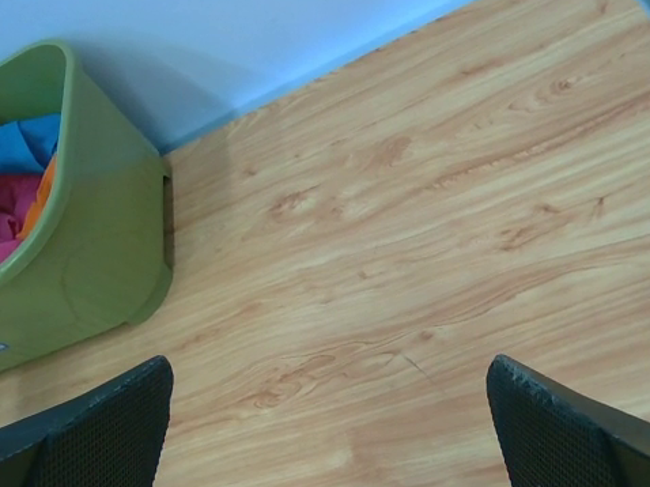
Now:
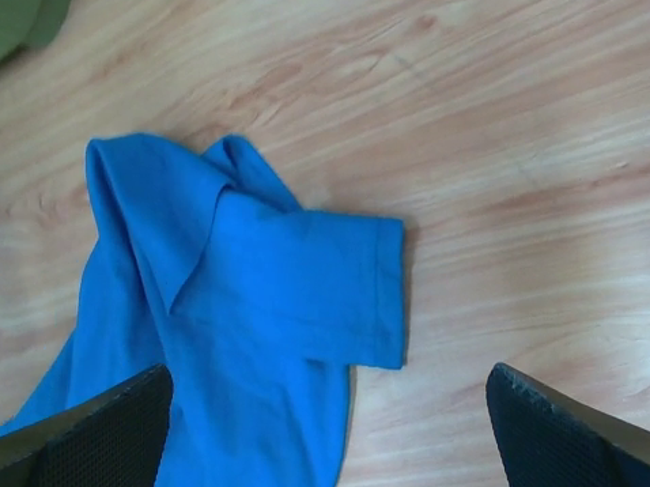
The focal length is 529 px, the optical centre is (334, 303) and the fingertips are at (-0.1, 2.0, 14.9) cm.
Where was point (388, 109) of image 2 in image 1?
[399, 392]
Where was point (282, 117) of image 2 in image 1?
[318, 391]
